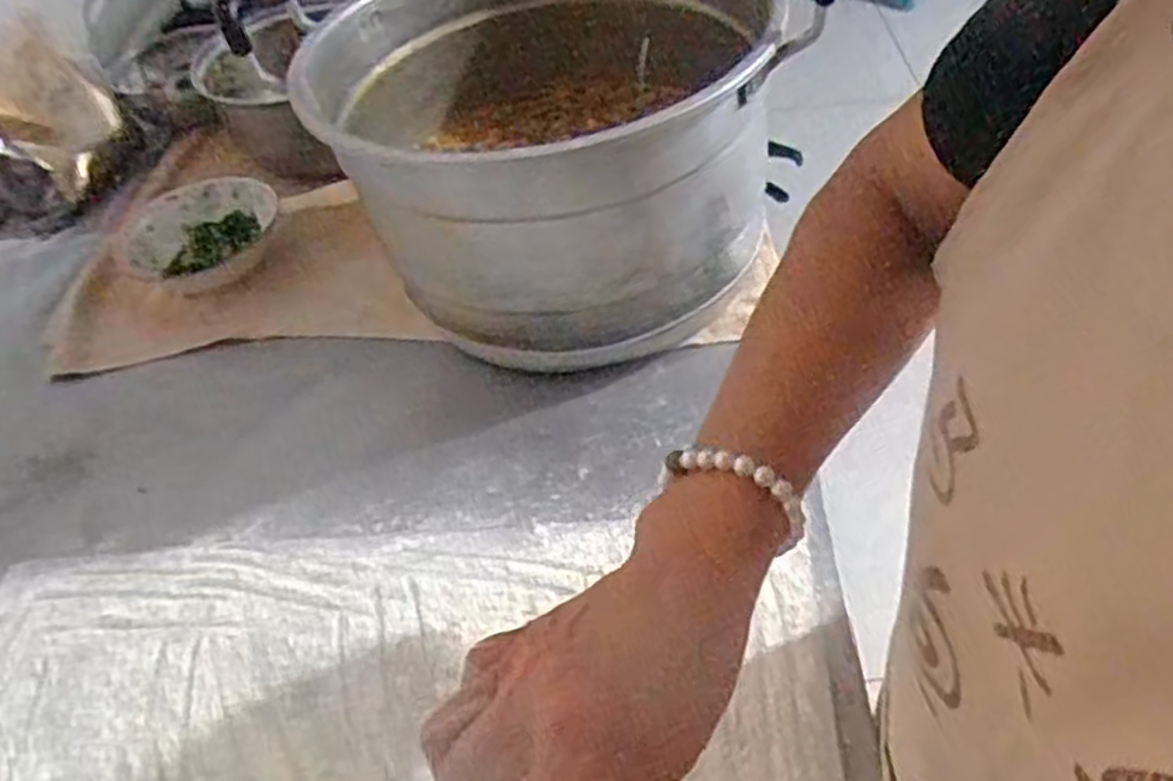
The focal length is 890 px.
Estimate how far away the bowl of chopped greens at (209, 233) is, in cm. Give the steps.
Endpoints: (121, 258), (281, 208)
Actual size ≈ 15.8 cm
Size in the image = √((281 - 121)² + (258 - 208)²) = 168 px
Distance = focal length × actual size / size in the image = 890 × 15.8 / 168 = 83.7 cm
